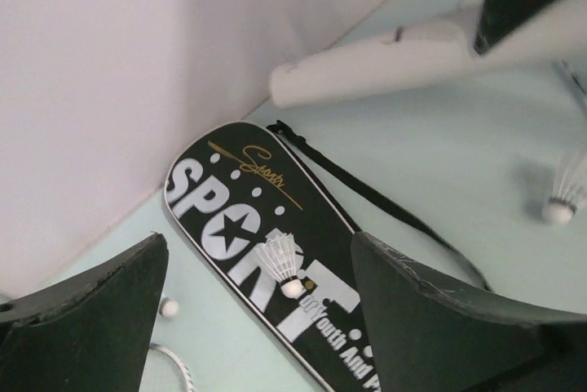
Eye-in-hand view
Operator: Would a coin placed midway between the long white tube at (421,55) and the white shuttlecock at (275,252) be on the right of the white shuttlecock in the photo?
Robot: yes
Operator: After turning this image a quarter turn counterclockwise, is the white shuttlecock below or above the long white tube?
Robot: below
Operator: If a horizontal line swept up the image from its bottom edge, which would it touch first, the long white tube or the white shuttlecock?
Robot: the white shuttlecock
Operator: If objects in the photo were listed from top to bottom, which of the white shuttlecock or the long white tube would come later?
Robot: the white shuttlecock
